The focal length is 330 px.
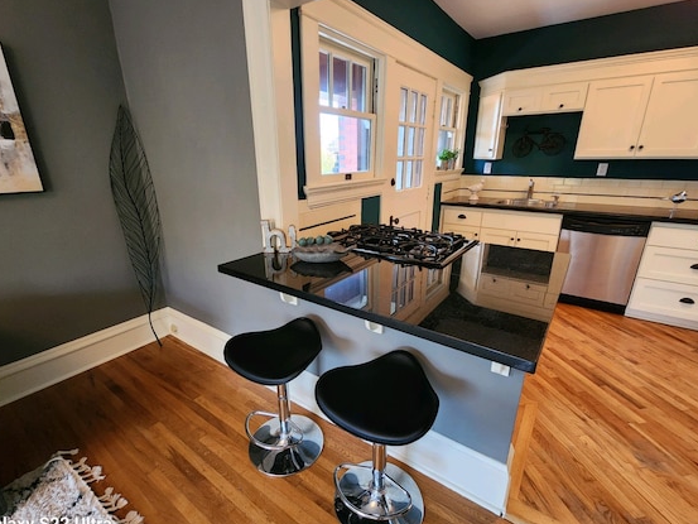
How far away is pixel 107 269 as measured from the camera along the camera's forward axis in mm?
2255

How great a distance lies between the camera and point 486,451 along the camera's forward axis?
4.22 feet

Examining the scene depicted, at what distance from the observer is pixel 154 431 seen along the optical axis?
1700 millimetres

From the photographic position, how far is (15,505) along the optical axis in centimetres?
130

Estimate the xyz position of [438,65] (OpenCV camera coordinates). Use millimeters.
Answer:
(802, -1766, 2972)

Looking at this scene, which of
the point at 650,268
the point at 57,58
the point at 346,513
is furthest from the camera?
the point at 650,268

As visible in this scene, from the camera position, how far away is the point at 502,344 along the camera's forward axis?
0.89 metres

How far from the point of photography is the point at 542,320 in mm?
1029

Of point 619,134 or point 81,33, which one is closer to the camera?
point 81,33

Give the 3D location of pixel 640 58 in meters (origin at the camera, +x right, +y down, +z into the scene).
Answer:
(2.49, -1.73, 2.83)

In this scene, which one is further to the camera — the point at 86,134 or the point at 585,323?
the point at 585,323

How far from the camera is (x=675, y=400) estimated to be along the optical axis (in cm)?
195

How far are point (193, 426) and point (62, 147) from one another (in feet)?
5.95

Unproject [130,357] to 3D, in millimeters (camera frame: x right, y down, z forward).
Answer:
(-1591, 701, 2341)

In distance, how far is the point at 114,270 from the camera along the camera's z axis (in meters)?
2.29

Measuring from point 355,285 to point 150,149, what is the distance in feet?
5.94

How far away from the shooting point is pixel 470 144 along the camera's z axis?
160 inches

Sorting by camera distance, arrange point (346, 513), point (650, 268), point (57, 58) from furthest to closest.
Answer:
point (650, 268) → point (57, 58) → point (346, 513)

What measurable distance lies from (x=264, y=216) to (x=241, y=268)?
0.35 metres

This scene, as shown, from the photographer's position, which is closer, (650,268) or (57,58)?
(57,58)

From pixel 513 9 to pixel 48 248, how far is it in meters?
4.06

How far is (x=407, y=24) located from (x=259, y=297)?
2.26 metres

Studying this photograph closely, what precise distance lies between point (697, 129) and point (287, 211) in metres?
3.44
